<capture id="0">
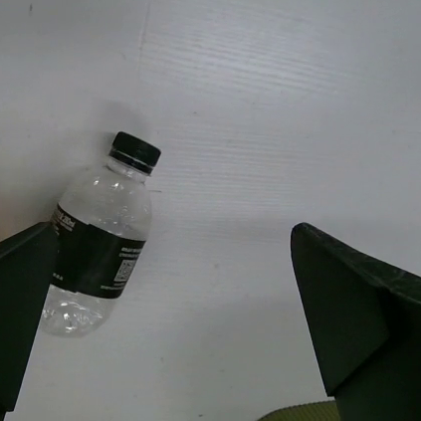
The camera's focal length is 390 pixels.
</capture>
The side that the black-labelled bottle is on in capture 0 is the left.
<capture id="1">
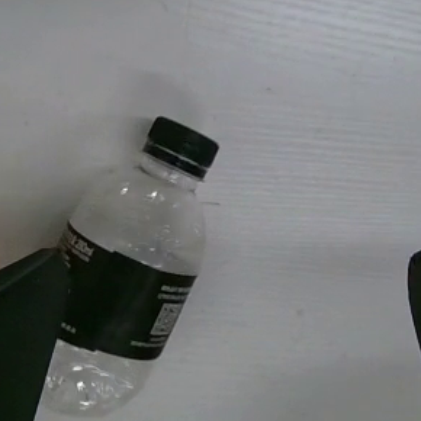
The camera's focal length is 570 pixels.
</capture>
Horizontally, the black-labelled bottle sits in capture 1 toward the left.
